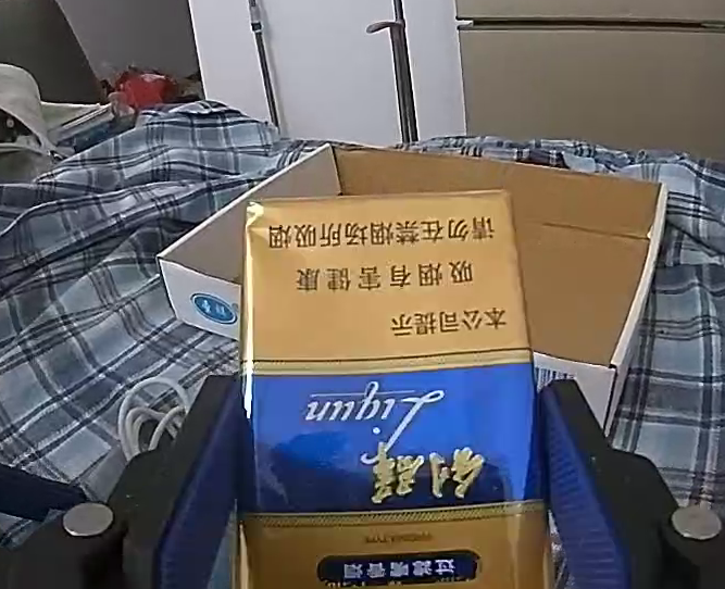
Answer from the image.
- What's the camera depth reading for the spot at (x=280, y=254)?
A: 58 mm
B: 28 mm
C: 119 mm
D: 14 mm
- C: 119 mm
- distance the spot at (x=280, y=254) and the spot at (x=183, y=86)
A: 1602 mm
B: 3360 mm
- B: 3360 mm
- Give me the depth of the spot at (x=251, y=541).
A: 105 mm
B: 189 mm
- A: 105 mm
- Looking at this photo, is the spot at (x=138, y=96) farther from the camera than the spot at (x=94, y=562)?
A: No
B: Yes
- B: Yes
